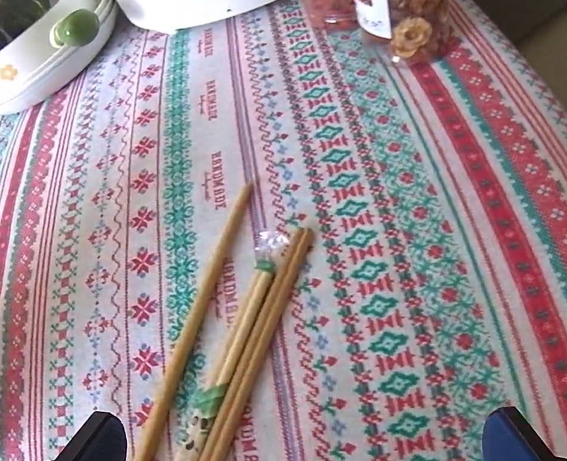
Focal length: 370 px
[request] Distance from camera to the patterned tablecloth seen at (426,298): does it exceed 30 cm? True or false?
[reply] false
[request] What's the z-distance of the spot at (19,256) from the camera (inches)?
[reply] about 10.7 in
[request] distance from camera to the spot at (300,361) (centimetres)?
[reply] about 18.7 cm
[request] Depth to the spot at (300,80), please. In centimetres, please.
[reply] about 28.1 cm
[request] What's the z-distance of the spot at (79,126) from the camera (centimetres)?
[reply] about 32.4 cm
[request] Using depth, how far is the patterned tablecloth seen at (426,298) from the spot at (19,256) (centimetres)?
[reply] about 26.5 cm
